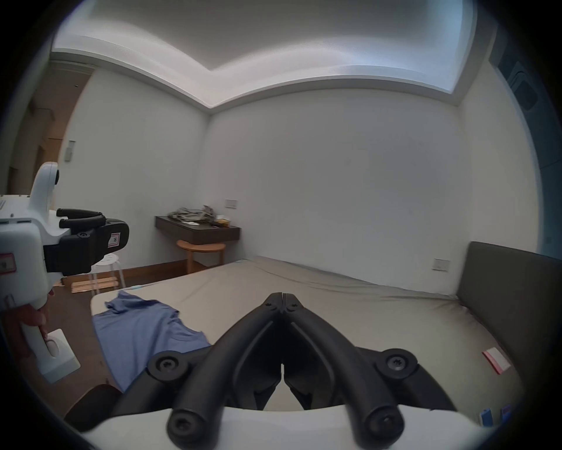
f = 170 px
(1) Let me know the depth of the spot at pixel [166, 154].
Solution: 1.68 metres
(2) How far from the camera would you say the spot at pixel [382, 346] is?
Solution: 0.49 metres
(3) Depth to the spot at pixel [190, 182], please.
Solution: 2.11 metres
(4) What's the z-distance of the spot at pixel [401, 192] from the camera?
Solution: 1.12 metres
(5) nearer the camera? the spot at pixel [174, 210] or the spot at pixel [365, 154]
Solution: the spot at pixel [365, 154]
